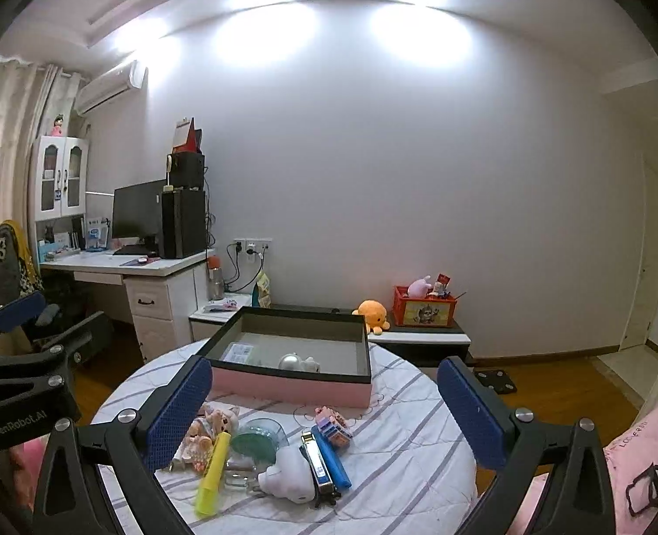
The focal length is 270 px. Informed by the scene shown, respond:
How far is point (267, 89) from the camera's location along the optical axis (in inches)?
53.35

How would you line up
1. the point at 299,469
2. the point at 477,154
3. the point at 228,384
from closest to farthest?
1. the point at 299,469
2. the point at 228,384
3. the point at 477,154

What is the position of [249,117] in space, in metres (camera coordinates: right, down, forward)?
(-0.467, -0.908, 1.400)

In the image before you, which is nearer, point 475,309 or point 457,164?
point 457,164

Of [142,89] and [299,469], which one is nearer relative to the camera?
[299,469]

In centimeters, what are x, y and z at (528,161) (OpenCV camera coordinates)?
(129.9, -71.0, 130.9)

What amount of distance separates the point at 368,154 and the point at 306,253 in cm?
66.8

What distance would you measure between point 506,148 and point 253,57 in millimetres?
1697

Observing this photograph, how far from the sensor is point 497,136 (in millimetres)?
1303

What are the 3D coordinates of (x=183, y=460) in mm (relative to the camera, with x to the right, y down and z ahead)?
(-166, 217, 215)

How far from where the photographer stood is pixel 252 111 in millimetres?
1391

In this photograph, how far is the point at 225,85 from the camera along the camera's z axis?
1.361 m

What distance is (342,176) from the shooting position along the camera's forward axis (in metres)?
1.440

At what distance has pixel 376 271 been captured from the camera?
153.3 centimetres

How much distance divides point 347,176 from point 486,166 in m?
0.859

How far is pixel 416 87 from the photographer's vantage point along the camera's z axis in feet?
4.231

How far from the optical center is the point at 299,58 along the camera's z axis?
4.261ft

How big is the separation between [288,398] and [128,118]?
2318 millimetres

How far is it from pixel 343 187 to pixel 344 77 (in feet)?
2.286

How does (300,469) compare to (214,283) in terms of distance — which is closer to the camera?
(300,469)

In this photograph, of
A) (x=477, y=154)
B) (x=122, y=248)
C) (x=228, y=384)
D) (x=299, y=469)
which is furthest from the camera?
(x=122, y=248)

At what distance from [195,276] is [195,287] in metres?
0.062

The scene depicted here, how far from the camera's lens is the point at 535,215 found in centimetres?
137.5
